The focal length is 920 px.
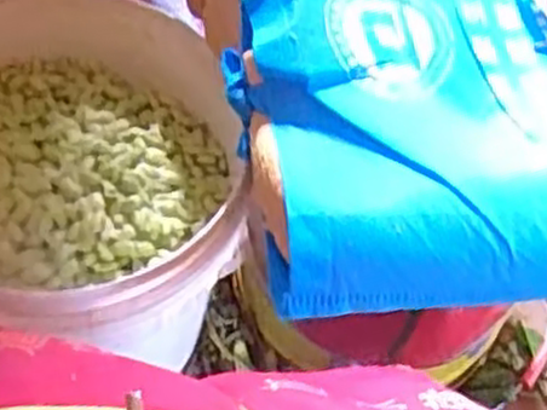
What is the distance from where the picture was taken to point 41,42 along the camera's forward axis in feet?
2.40

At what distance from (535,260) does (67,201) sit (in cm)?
32.4

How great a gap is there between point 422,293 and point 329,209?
7.8cm

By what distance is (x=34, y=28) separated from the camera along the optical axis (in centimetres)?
71.7

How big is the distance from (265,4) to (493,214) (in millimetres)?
197

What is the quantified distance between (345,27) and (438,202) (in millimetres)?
134

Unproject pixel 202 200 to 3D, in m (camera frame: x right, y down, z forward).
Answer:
(-0.053, -0.004, 0.695)

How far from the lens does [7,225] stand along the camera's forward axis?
0.65 m

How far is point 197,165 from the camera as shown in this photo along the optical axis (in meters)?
0.72

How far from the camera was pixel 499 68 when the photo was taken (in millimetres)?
619

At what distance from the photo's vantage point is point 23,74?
73.8 cm

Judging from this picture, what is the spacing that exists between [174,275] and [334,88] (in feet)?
0.53

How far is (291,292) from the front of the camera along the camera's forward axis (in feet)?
1.77

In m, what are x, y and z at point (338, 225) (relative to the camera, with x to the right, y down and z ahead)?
(0.038, 0.012, 0.534)

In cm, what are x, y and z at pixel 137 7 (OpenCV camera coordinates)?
(-10.3, -15.0, 69.4)

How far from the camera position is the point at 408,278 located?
55.3 cm

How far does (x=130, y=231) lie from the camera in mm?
656
